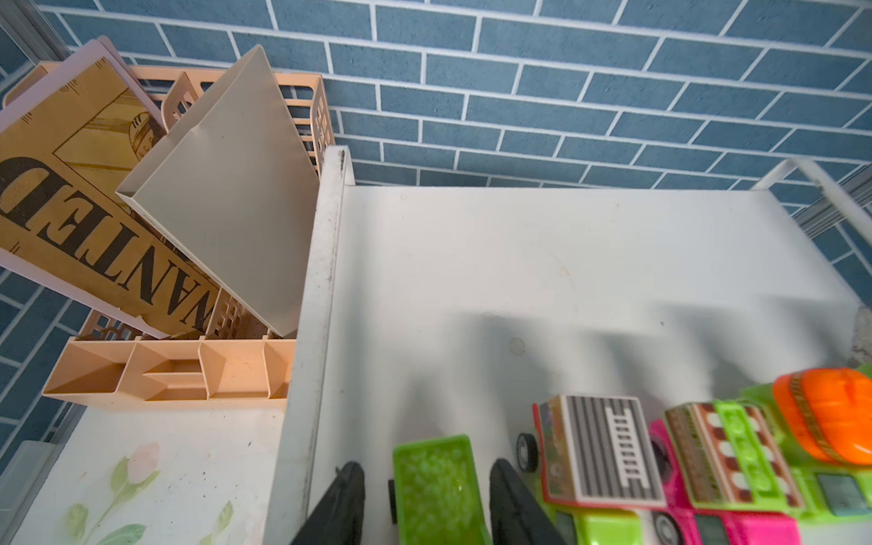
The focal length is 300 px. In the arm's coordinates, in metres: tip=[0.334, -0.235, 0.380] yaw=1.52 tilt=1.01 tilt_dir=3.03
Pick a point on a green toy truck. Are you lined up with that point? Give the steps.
Green toy truck: pixel (436, 490)
Where the gripper would land if it went straight down: (426, 465)
Offset right in the image ≈ 0.002 m
Offset up in the image ≈ -0.007 m
Image right, in the arm's axes = (cos(yaw), sin(yaw)) = (cos(1.52), sin(1.52)) = (0.051, 0.999)
Image up, in the arm's axes = (-sin(yaw), cos(yaw)) = (-0.999, 0.051)
Move = offset right * image right + offset up * image up = 0.002 * (0.051, 0.999) + (-0.007) * (-0.999, 0.051) = (0.007, 0.002) m
New position = tip + move = (0.334, -0.235) + (0.007, 0.002) = (0.341, -0.233) m
Length of the move = sqrt(0.007^2 + 0.002^2) = 0.007 m
Lined up (within 0.02 m)? 0.007 < 0.02, so yes
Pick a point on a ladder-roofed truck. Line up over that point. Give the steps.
Ladder-roofed truck: pixel (597, 453)
Where the gripper would land if it went straight down: (426, 465)
Offset right in the image ≈ 0.050 m
Offset up in the image ≈ 0.003 m
Image right, in the arm's axes = (cos(yaw), sin(yaw)) = (cos(1.52), sin(1.52)) = (0.051, 0.999)
Image up, in the arm's axes = (-sin(yaw), cos(yaw)) = (-0.999, 0.051)
Move = offset right * image right + offset up * image up = 0.050 * (0.051, 0.999) + 0.003 * (-0.999, 0.051) = (0.000, 0.050) m
New position = tip + move = (0.334, -0.235) + (0.000, 0.050) = (0.334, -0.185) m
Length of the move = sqrt(0.000^2 + 0.050^2) = 0.050 m
Lined up before the move (within 0.02 m)? 0.050 >= 0.02, so no
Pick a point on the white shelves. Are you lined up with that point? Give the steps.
White shelves: pixel (519, 260)
Where the gripper would land if it went straight down: (426, 465)
Offset right in the image ≈ 0.055 m
Offset up in the image ≈ 0.096 m
Image right, in the arm's axes = (cos(yaw), sin(yaw)) = (cos(1.52), sin(1.52)) = (0.051, 0.999)
Image up, in the arm's axes = (-sin(yaw), cos(yaw)) = (-0.999, 0.051)
Move = offset right * image right + offset up * image up = 0.055 * (0.051, 0.999) + 0.096 * (-0.999, 0.051) = (-0.093, 0.060) m
New position = tip + move = (0.334, -0.235) + (-0.093, 0.060) = (0.241, -0.175) m
Length of the move = sqrt((-0.093)^2 + 0.060^2) = 0.111 m
Lined up (within 0.02 m)? 0.111 >= 0.02, so no
